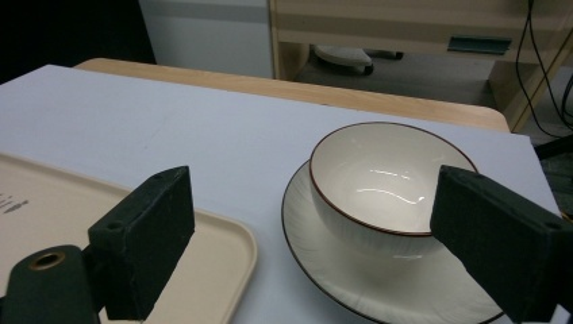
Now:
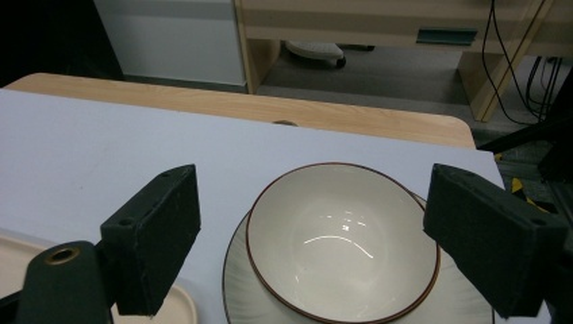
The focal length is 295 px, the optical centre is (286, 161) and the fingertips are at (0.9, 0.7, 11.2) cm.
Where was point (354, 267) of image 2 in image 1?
[398, 215]
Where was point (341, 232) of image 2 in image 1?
[387, 186]
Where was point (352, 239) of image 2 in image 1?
[396, 193]
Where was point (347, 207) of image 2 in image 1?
[394, 162]
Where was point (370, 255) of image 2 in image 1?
[413, 202]
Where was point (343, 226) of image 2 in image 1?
[389, 179]
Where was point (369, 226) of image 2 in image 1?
[413, 180]
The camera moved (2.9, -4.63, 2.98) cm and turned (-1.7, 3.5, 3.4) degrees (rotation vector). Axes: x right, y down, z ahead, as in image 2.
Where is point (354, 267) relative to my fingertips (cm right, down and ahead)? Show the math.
In image 1: (398, 215)
Lens distortion: small
Corrected for the turn = (398, 215) rotated by (1.7, -3.5, -3.4) degrees = (380, 199)
Shift in y = 199 - 267 = -68 px
Pixels from centre = 199 - 161 = 38 px
Depth = (focal length * move down - pixels from centre * move ahead) / shift = (295 * (-4.63) - 38 * 2.98) / (-68) = (-1365.85 - 113.24) / (-68) = -1479.09 / (-68) = 21.8 cm
Right of the camera = (x - centre x) * depth / focal length = (354 - 286) * 21.8 / 295 = 5.0 cm
Down from the camera = (y - centre y) * depth / focal length = (267 - 161) * 21.8 / 295 = 7.8 cm
From the fingertips = (right, down, depth) - fingertips = (5.0, 7.8, 21.8) - (0.9, 0.7, 11.2) = (4.1, 7.1, 10.6) cm
Is that point where the fingertips would close? no
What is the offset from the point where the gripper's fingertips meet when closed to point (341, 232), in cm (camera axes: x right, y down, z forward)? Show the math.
In image 1: (387, 186)
Lens distortion: small
Corrected for the turn = (387, 186) rotated by (1.7, -3.5, -3.4) degrees = (368, 171)
Shift in y = 171 - 232 = -61 px
Pixels from centre = 171 - 161 = 10 px
Depth = (focal length * move down - pixels from centre * move ahead) / shift = (295 * (-4.63) - 10 * 2.98) / (-61) = (-1365.85 - 29.8) / (-61) = -1395.65 / (-61) = 22.9 cm
Right of the camera = (x - centre x) * depth / focal length = (341 - 286) * 22.9 / 295 = 4.3 cm
Down from the camera = (y - centre y) * depth / focal length = (232 - 161) * 22.9 / 295 = 5.5 cm
From the fingertips = (right, down, depth) - fingertips = (4.3, 5.5, 22.9) - (0.9, 0.7, 11.2) = (3.4, 4.8, 11.7) cm
Is that point where the fingertips would close? no
